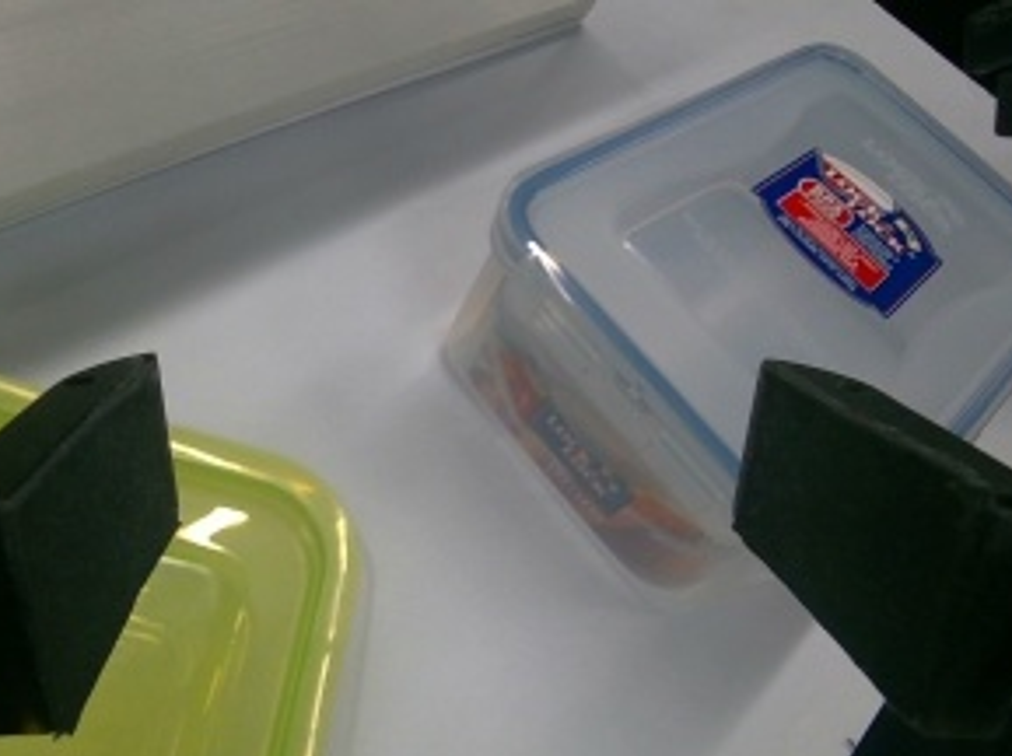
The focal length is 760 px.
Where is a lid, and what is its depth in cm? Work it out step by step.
Pixel: (786, 225)
Opposite edges: (655, 120), (975, 429)
Span in pixels = √((975 - 655)² + (429 - 120)²) = 445 px
Real span ≈ 12.3 cm
Depth = focal length × real span / span in pixels = 760 × 12.3 / 445 = 21.0 cm
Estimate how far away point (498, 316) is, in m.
0.210
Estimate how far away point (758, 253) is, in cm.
21.0
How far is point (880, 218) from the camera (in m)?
0.232
